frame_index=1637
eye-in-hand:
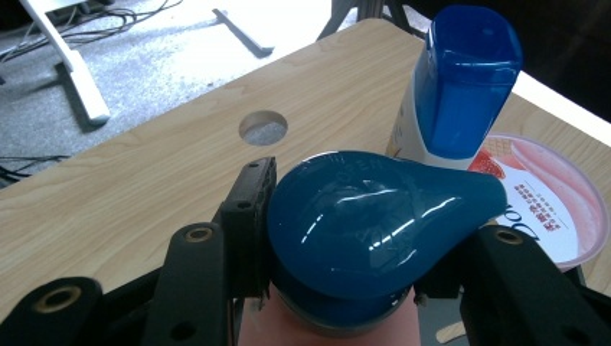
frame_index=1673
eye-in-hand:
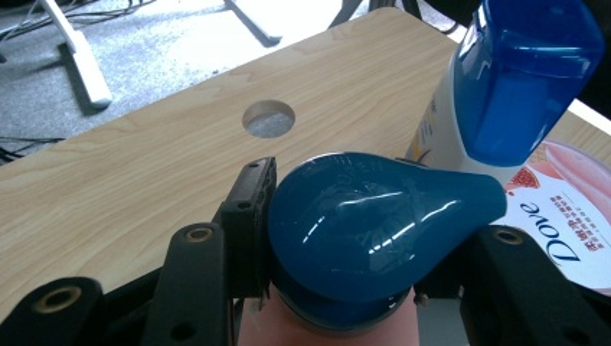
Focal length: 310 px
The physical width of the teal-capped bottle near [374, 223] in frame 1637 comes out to 5cm.
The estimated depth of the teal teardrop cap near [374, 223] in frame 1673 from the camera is 7cm.
